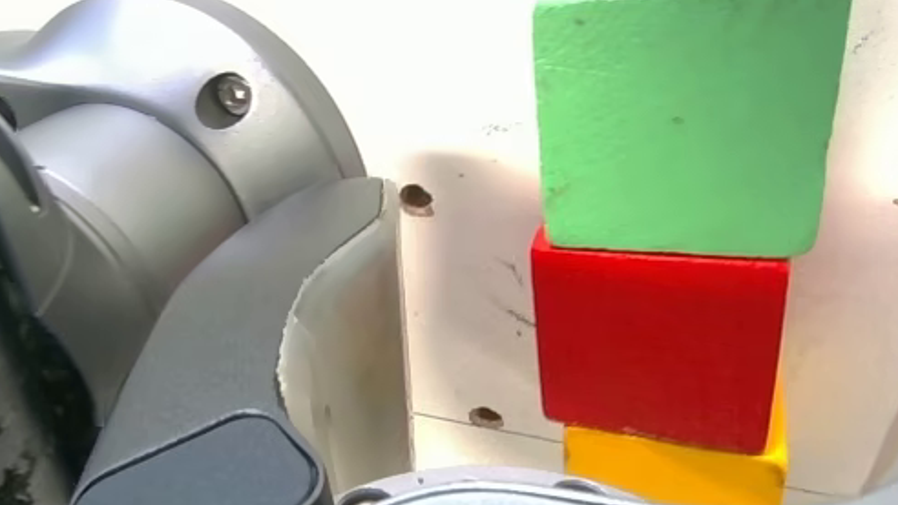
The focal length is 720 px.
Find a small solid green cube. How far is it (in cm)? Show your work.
Position in the image: (690, 55)
Opposite edges: (537, 93), (836, 93)
Span in the image = 836 − 537 = 299 px
True span ≈ 4.0 cm
Distance = focal length × true span / span in the image = 720 × 4.0 / 299 = 9.6 cm
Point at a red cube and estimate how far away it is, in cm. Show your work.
Position in the image: (657, 343)
Opposite edges: (537, 329), (778, 358)
Span in the image = √((778 − 537)² + (358 − 329)²) = 243 px
True span ≈ 3.9 cm
Distance = focal length × true span / span in the image = 720 × 3.9 / 243 = 11.6 cm
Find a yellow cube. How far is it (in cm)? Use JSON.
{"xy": [670, 474], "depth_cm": 13.5}
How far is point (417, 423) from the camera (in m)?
0.22
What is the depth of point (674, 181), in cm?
10.7
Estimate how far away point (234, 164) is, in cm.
16.2
